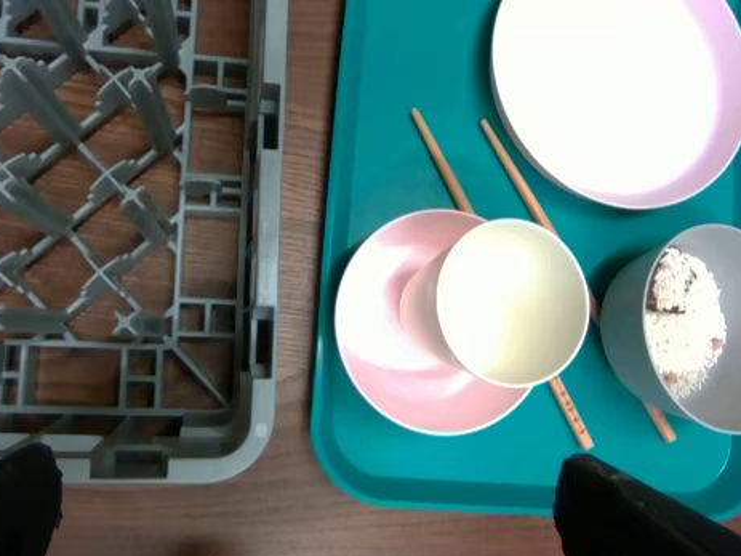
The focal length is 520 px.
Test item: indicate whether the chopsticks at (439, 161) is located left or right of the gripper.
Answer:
Right.
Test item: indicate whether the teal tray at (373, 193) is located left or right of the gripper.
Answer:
Right.
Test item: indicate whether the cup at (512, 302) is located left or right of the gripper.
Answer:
Right.
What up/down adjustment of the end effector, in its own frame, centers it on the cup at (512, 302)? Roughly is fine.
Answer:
Down 4 centimeters.
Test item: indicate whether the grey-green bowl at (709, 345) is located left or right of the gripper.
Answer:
Right.
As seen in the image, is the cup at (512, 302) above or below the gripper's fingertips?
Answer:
Above.
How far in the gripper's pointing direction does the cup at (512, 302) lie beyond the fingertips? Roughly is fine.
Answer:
15 centimeters.
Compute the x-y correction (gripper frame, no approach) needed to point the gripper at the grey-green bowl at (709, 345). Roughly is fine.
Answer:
Right 26 centimeters; down 11 centimeters.
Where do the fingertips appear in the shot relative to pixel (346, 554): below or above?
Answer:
Above.
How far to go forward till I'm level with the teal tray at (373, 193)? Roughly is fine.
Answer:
25 centimeters.
